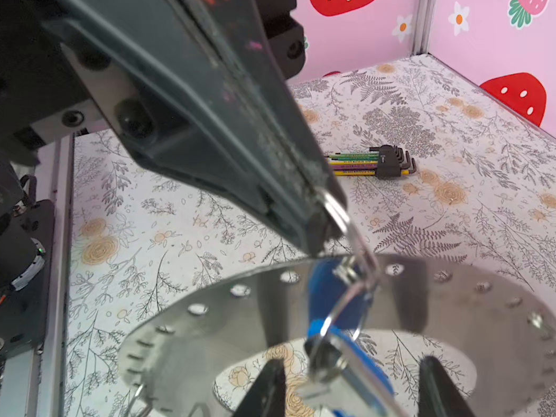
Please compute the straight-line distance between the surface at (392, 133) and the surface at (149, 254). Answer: 39.2 cm.
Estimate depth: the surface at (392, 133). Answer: 57.2 cm.
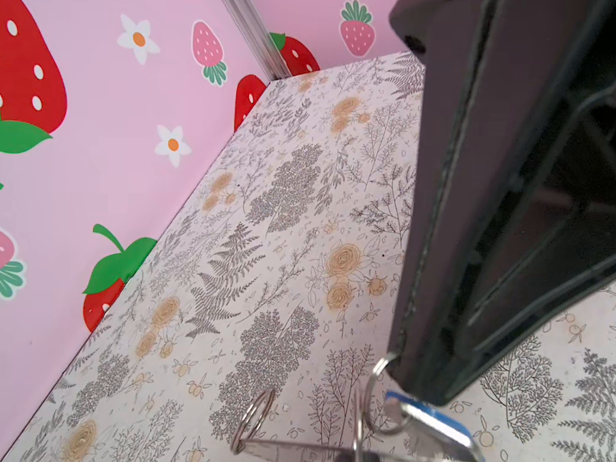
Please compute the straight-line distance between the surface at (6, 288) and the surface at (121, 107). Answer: 27.1 cm.
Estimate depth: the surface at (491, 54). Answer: 7.2 cm.
